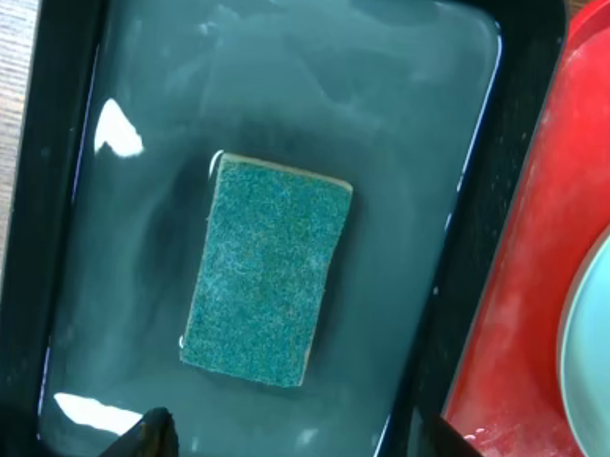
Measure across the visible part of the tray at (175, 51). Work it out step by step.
Actual size ≈ 18.7 cm
Opposite edges: (13, 208), (487, 270)
Size in the image = √((487 − 13)² + (270 − 208)²) = 478 px
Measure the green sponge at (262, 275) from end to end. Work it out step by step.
Actual size ≈ 9.1 cm
Opposite edges: (238, 375), (289, 167)
Size in the image = √((289 − 238)² + (375 − 167)²) = 214 px
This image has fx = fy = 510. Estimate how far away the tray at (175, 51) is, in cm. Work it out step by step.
Distance = focal length × actual size / size in the image = 510 × 18.7 / 478 = 20.0 cm
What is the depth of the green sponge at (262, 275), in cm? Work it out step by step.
Distance = focal length × actual size / size in the image = 510 × 9.1 / 214 = 21.7 cm
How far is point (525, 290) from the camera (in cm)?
24.0
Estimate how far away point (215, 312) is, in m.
0.215
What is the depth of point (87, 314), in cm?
24.1
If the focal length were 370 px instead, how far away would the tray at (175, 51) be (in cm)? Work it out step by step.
Distance = focal length × actual size / size in the image = 370 × 18.7 / 478 = 14.5 cm
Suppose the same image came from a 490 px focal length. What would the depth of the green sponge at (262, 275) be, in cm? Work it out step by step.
Distance = focal length × actual size / size in the image = 490 × 9.1 / 214 = 20.8 cm
